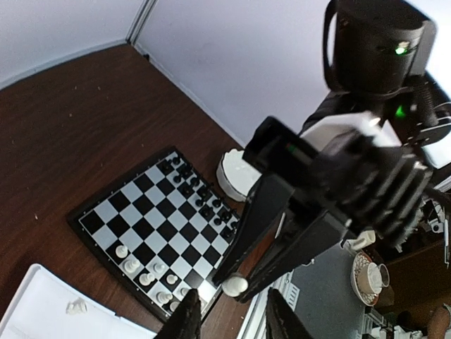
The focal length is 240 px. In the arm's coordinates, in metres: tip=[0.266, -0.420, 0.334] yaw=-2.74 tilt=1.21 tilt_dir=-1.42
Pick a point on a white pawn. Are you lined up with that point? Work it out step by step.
White pawn: at (235, 284)
Spot straight below the gripper: (121, 320)
Offset right in the picture ≈ 0.021 m
Offset up in the picture ≈ 0.017 m
Picture right, in the arm's axes = (cos(yaw), sin(yaw)) = (cos(-2.74), sin(-2.74)) = (-0.920, -0.391)
Picture up, in the arm's axes = (-sin(yaw), cos(yaw)) = (0.391, -0.920)
Move = offset right × picture right + offset up × picture up = 0.021 × (-0.920, -0.391) + 0.017 × (0.391, -0.920) = (-0.013, -0.024) m
New position = tip + move = (0.266, -0.420) + (-0.013, -0.024) = (0.253, -0.444) m
Length of the move = √((-0.013)² + (-0.024)²) = 0.027 m
Lined up (within 0.02 m)? 0.027 ≥ 0.02, so no
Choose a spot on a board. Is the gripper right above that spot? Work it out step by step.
Board: at (151, 212)
Spot straight below the gripper: (121, 320)
Offset right in the picture ≈ 0.011 m
Offset up in the picture ≈ 0.195 m
Picture right, in the arm's axes = (cos(yaw), sin(yaw)) = (cos(-2.74), sin(-2.74)) = (-0.920, -0.391)
Picture up, in the arm's axes = (-sin(yaw), cos(yaw)) = (0.391, -0.920)
Move = offset right × picture right + offset up × picture up = 0.011 × (-0.920, -0.391) + 0.195 × (0.391, -0.920) = (0.066, -0.184) m
New position = tip + move = (0.266, -0.420) + (0.066, -0.184) = (0.332, -0.604) m
Length of the move = √(0.066² + (-0.184)²) = 0.195 m
Lined up (within 0.02 m)? 0.195 ≥ 0.02, so no
